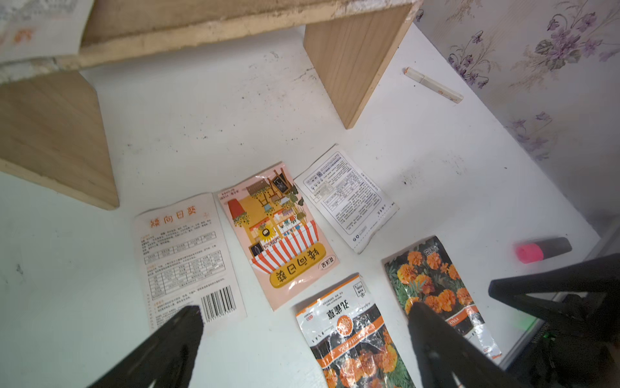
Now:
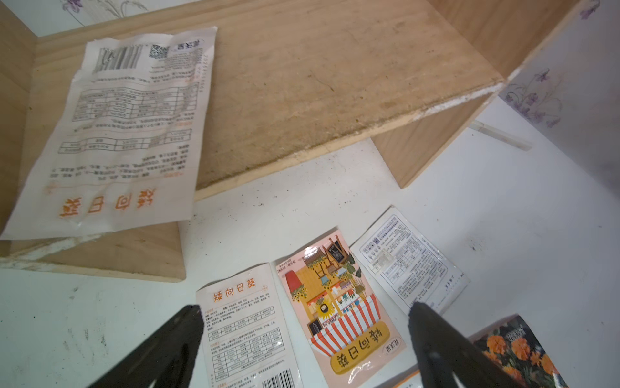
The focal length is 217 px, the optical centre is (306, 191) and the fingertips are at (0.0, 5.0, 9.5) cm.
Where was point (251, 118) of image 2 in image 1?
out of view
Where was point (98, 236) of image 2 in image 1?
out of view
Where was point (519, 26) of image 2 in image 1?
out of view
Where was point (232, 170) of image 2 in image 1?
[136, 29]
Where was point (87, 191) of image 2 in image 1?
out of view
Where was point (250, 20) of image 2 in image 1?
out of view
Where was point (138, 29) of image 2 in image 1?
out of view
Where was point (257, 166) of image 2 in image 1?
[165, 28]
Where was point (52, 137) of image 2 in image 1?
out of view
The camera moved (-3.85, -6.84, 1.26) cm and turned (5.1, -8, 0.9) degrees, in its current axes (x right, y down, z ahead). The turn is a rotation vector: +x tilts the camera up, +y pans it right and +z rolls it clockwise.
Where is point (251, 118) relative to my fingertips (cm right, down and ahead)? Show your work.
Match in image 1: out of view, so can't triangulate
Depth by eye ≈ 16.3 cm
Right of the camera ≈ -4.1 cm
Down from the camera ≈ -5.1 cm
Offset = (right, down, depth) − fingertips = (-4.1, -5.1, 16.3) − (0.0, 5.0, 9.5) = (-4.1, -10.1, 6.8) cm
Between the fingers? no
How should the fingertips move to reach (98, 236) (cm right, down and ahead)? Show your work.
Match in image 1: out of view, so can't triangulate
Depth by eye ≈ 13.1 cm
Right of the camera = (x − centre x) × depth ÷ focal length = (98 − 306) × 13.1 ÷ 217 = -12.6 cm
Down from the camera = (y − centre y) × depth ÷ focal length = (236 − 191) × 13.1 ÷ 217 = 2.7 cm
Offset = (right, down, depth) − fingertips = (-12.6, 2.7, 13.1) − (0.0, 5.0, 9.5) = (-12.6, -2.3, 3.6) cm
Between the fingers? no
